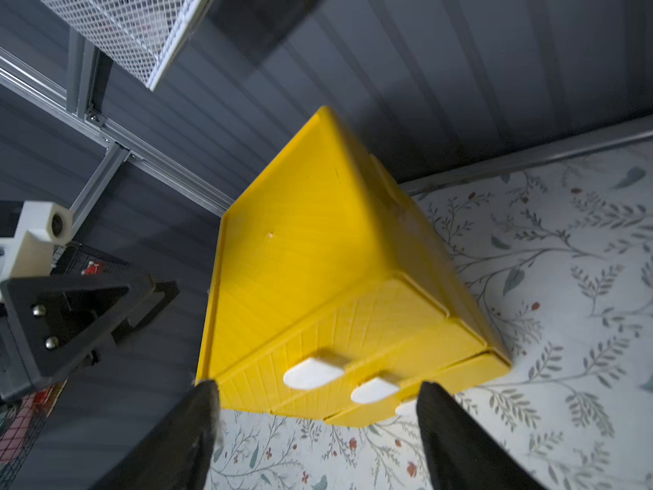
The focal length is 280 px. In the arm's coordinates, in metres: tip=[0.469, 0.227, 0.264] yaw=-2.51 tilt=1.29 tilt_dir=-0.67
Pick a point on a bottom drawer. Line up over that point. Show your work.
Bottom drawer: pixel (483, 368)
Going straight down, the gripper lands at: (521, 458)
Error right in the image ≈ 0.006 m, after correcting for the viewing angle (in raw pixels, the point is left of the landing spot)
Error up in the image ≈ 0.057 m
Image right, in the arm's axes = (cos(yaw), sin(yaw)) = (cos(-2.51), sin(-2.51)) = (-0.807, -0.590)
Image up, in the arm's axes = (-sin(yaw), cos(yaw)) = (0.590, -0.807)
Move = error right × image right + error up × image up = 0.006 × (-0.807, -0.590) + 0.057 × (0.590, -0.807) = (0.029, -0.050) m
New position = tip + move = (0.469, 0.227) + (0.029, -0.050) = (0.498, 0.177) m
Distance to move = √(0.029² + (-0.050)²) = 0.058 m
Already lined up (within 0.02 m)? 0.058 ≥ 0.02, so no
